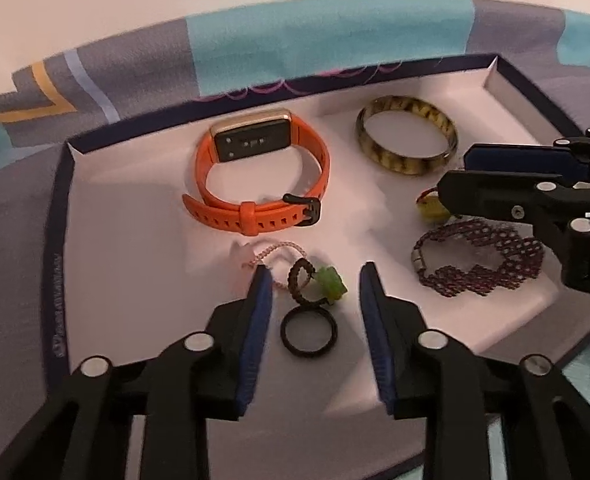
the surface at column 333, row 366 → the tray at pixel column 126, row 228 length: 118 mm.
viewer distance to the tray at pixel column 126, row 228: 165 mm.
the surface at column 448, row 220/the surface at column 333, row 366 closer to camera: The surface at column 333, row 366.
